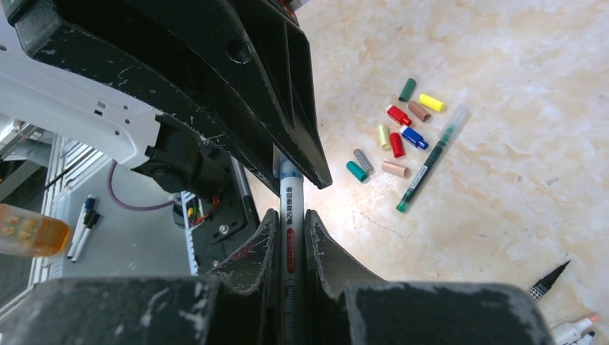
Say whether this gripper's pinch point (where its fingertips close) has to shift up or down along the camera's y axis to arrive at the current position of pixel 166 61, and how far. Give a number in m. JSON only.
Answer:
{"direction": "up", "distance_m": 0.062}

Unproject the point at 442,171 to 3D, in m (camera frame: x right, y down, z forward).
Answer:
(0.154, -0.004, 0.348)

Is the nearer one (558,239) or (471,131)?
(558,239)

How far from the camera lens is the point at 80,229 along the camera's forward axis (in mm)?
640

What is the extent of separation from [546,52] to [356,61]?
0.233 metres

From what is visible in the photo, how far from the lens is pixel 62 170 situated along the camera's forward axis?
31.91 inches

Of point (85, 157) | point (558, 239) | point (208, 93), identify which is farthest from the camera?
point (85, 157)

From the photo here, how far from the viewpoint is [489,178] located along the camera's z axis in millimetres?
321

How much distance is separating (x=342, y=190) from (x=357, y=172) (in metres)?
0.030

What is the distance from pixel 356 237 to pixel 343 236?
1.7 cm

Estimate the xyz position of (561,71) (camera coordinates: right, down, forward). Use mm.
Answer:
(272, -109, 326)

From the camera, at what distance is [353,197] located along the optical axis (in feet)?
1.276

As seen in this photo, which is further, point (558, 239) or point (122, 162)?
point (122, 162)

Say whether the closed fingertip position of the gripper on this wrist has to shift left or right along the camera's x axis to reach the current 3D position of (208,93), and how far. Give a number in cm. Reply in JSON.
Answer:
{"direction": "left", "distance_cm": 3.6}

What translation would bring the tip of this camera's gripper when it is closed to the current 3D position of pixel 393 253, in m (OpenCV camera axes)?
(0.102, 0.066, 0.191)

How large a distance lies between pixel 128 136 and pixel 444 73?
391mm

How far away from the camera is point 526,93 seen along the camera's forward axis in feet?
1.098

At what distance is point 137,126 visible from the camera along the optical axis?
366mm

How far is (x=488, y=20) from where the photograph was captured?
1.276 feet

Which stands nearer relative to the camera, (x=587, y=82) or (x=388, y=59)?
(x=587, y=82)

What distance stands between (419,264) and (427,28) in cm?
32.0

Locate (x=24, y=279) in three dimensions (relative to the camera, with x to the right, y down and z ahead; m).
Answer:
(-0.689, 0.258, 0.755)

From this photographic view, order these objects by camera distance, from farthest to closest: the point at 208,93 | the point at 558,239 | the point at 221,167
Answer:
the point at 221,167 > the point at 558,239 > the point at 208,93

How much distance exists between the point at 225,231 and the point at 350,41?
1.161 ft

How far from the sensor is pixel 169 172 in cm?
39.5

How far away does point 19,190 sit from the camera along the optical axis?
95.54 inches

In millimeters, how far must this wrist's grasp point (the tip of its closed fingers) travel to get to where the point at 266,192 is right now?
317
